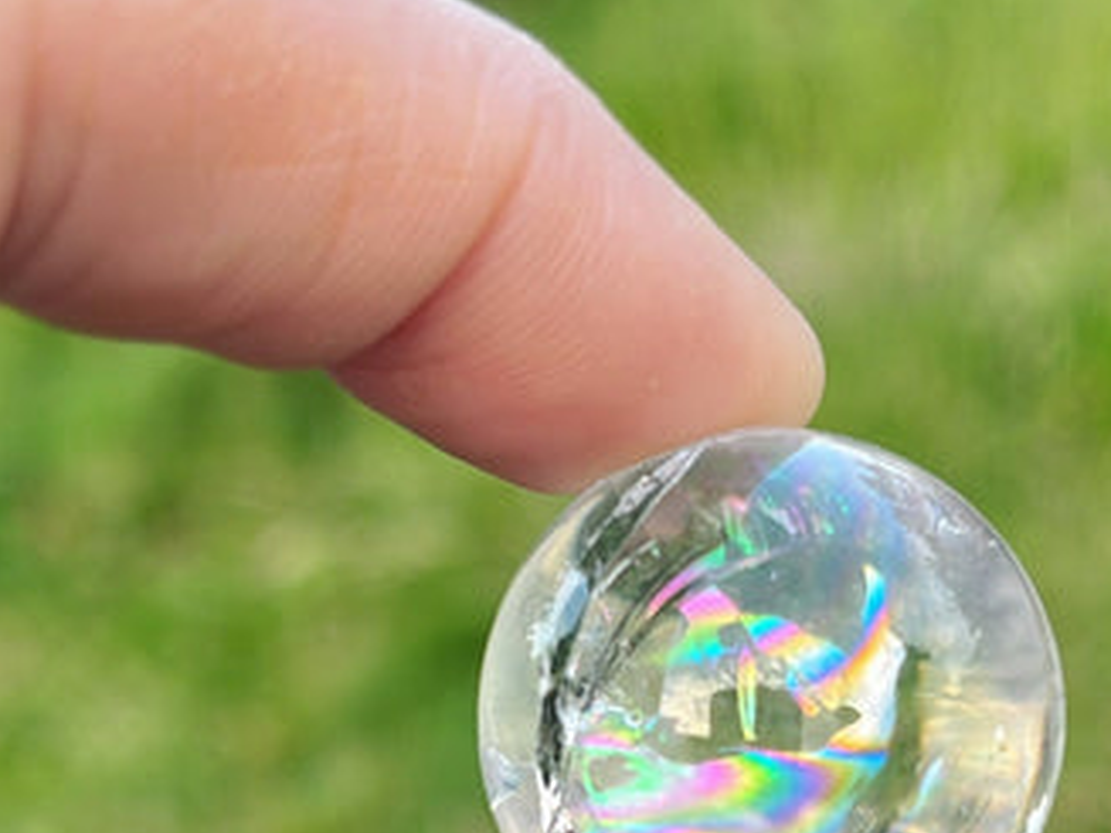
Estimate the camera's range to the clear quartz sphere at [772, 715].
11.7 cm.

